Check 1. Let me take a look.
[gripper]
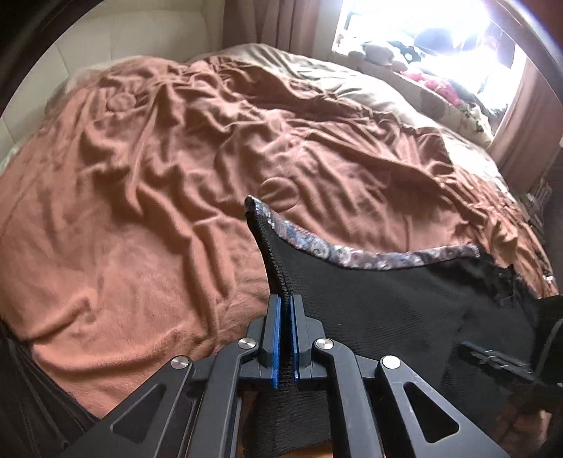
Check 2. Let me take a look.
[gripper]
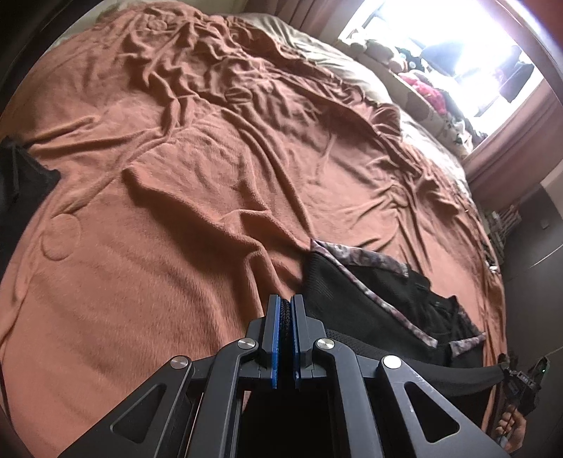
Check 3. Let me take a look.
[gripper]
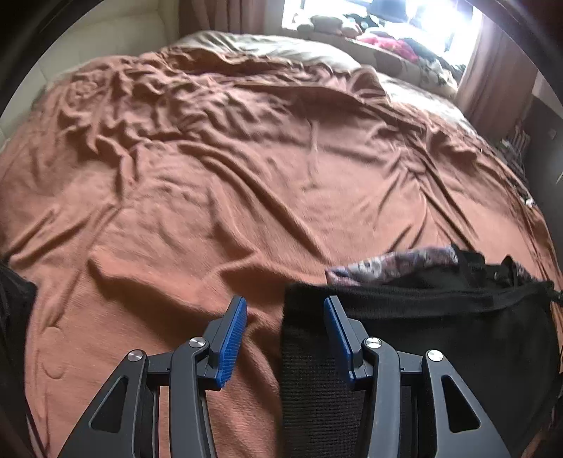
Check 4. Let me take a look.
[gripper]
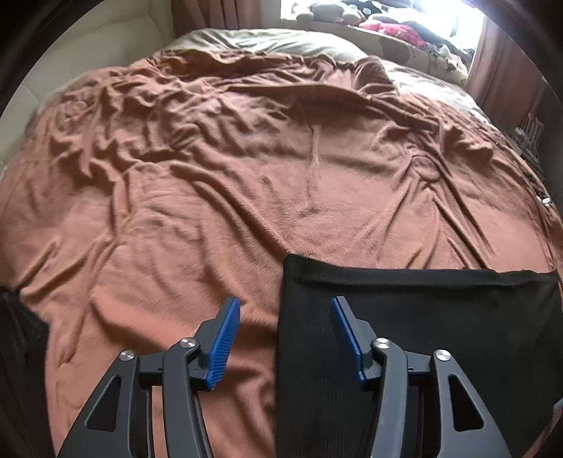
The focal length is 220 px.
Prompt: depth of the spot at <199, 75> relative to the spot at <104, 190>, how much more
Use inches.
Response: 6.6

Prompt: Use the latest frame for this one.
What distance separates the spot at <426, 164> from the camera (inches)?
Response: 10.6

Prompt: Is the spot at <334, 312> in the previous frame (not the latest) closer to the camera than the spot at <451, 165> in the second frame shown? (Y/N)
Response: Y

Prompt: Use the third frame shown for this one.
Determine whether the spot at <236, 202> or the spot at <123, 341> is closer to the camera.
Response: spot at <123, 341>

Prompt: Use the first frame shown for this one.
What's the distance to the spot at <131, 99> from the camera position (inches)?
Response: 8.4

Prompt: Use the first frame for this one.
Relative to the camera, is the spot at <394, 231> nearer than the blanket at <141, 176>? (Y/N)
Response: N

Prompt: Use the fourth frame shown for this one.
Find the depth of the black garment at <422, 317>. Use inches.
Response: 5.4

